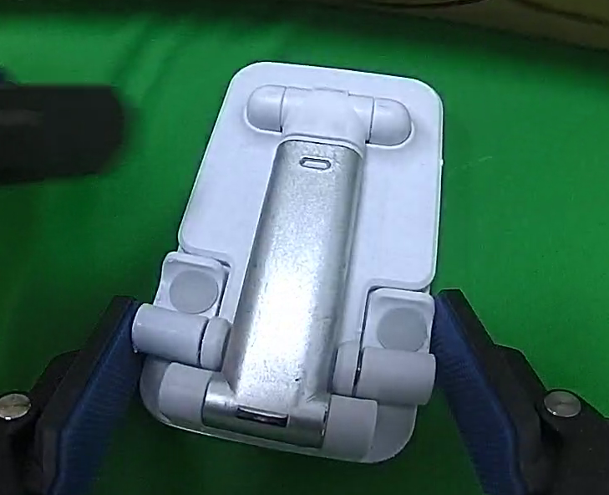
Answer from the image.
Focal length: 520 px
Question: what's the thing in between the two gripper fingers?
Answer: a folded phone stand

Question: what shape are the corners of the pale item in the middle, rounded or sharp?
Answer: rounded

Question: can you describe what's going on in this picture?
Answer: a pale folding phone stand with a silvery arm lies folded on a bright green surface. two dark gripper fingers with blue inner pads are on either side of its lower end. a blurry black object pokes in from the left, and there's a strip of something tan along the top right.

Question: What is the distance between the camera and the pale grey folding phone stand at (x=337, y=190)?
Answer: It's about 12.8 centimetres away.

